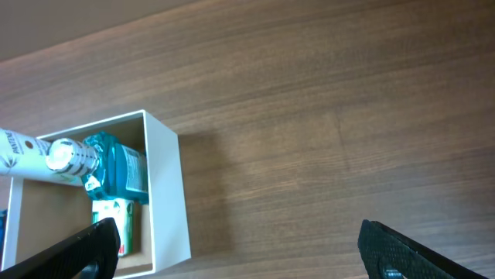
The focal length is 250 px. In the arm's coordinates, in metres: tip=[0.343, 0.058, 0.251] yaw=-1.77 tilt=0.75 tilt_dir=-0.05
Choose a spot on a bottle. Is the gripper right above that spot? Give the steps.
Bottle: at (109, 165)
Spot straight below the gripper: (272, 222)
Error right in the picture ≈ -0.166 m
Error up in the picture ≈ 0.058 m
Picture right, in the arm's axes = (cos(yaw), sin(yaw)) = (cos(-1.77), sin(-1.77)) = (-0.198, -0.980)
Picture up, in the arm's axes = (-sin(yaw), cos(yaw)) = (0.980, -0.198)
Move = error right × picture right + error up × picture up = -0.166 × (-0.198, -0.980) + 0.058 × (0.980, -0.198) = (0.090, 0.151) m
Target = tip + move = (0.343, 0.058) + (0.090, 0.151) = (0.433, 0.209) m
Distance to move = √(0.090² + 0.151²) = 0.176 m
Lined up (within 0.02 m)? 0.176 ≥ 0.02, so no
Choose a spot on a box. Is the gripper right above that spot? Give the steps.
Box: at (49, 205)
Spot straight below the gripper: (272, 222)
Error right in the picture ≈ -0.312 m
Error up in the picture ≈ 0.021 m
Picture right, in the arm's axes = (cos(yaw), sin(yaw)) = (cos(-1.77), sin(-1.77)) = (-0.198, -0.980)
Picture up, in the arm's axes = (-sin(yaw), cos(yaw)) = (0.980, -0.198)
Move = error right × picture right + error up × picture up = -0.312 × (-0.198, -0.980) + 0.021 × (0.980, -0.198) = (0.082, 0.302) m
Target = tip + move = (0.343, 0.058) + (0.082, 0.302) = (0.425, 0.360) m
Distance to move = √(0.082² + 0.302²) = 0.313 m
Lined up (within 0.02 m)? 0.313 ≥ 0.02, so no
